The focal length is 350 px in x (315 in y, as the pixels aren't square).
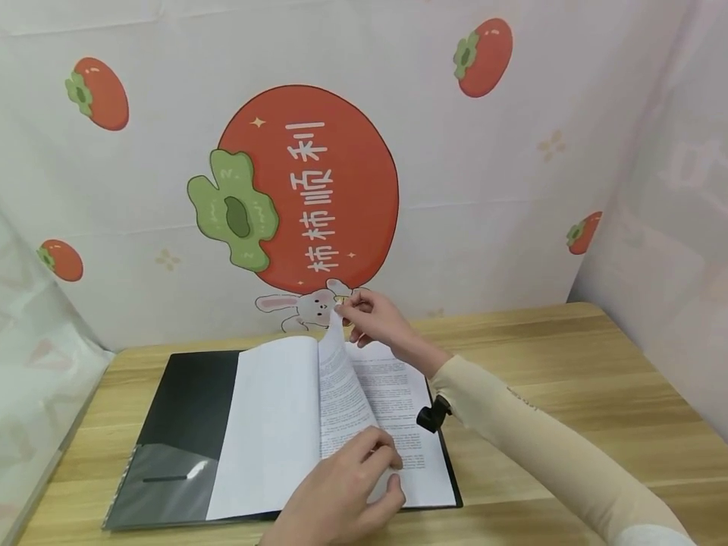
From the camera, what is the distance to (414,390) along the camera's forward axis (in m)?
0.617

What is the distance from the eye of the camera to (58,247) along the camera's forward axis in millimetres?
563

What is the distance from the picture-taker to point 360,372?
2.077 ft

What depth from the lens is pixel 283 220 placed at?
58.3cm

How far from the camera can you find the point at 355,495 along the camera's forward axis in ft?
1.168

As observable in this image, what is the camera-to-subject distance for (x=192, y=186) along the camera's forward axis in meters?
0.541

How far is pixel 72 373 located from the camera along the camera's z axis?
58.8 cm

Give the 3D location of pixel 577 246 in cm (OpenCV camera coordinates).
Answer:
(38.4, -5.3, 67.3)

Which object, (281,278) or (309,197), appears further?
(281,278)

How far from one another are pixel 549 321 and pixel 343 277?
16.53 inches

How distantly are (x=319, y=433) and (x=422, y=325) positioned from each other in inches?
12.65

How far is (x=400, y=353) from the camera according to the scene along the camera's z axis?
0.469 meters

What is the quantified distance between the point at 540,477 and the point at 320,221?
0.471 metres

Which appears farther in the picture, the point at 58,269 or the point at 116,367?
the point at 116,367

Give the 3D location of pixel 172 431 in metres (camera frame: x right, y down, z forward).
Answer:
(-0.447, 0.409, 0.787)

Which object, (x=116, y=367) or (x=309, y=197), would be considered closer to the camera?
(x=309, y=197)

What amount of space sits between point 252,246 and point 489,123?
16.82 inches

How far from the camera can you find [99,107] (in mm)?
454

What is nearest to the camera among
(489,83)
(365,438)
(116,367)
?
(365,438)

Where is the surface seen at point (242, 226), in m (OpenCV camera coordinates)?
(-0.204, -0.087, 0.579)

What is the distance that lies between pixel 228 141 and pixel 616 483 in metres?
0.619

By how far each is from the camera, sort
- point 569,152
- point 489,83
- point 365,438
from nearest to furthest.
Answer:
1. point 365,438
2. point 489,83
3. point 569,152

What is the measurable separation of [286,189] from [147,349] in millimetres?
491
